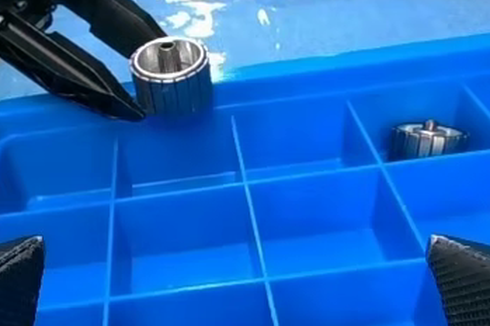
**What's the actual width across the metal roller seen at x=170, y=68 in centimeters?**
About 3.1 centimetres

